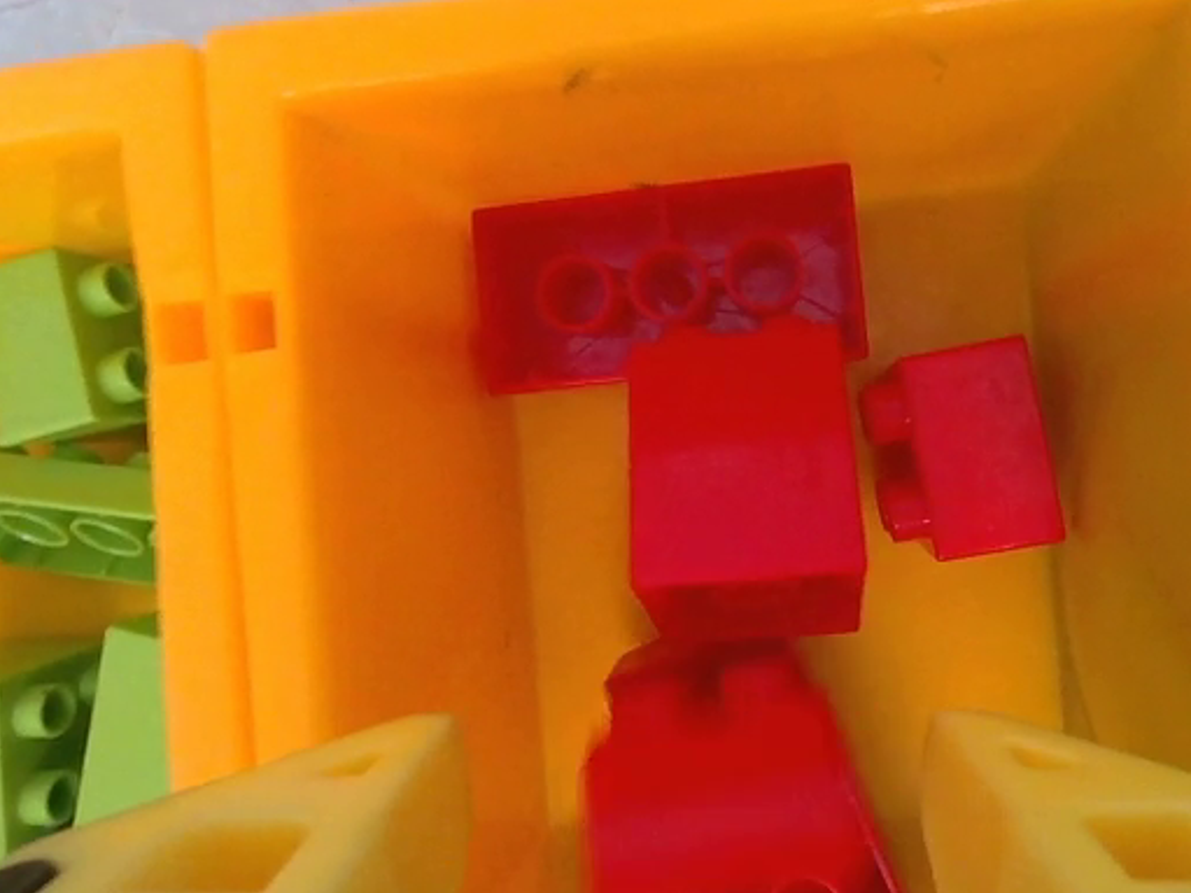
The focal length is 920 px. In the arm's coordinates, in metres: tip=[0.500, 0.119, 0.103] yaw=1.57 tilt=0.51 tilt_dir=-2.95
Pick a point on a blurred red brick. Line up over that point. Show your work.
Blurred red brick: at (723, 810)
Where the gripper would land: (726, 648)
Error right in the picture ≈ 0.001 m
Error up in the picture ≈ -0.020 m
Picture right, in the arm's axes = (cos(yaw), sin(yaw)) = (cos(1.57), sin(1.57)) = (0.001, 1.000)
Picture up, in the arm's axes = (-sin(yaw), cos(yaw)) = (-1.000, 0.001)
Move = error right × picture right + error up × picture up = 0.001 × (0.001, 1.000) + (-0.020) × (-1.000, 0.001) = (0.020, 0.001) m
Target = tip + move = (0.500, 0.119) + (0.020, 0.001) = (0.520, 0.120) m
Distance to move = √(0.020² + 0.001²) = 0.02002 m
Lined up before moving (within 0.02 m)? 0.02002 ≥ 0.02, so no
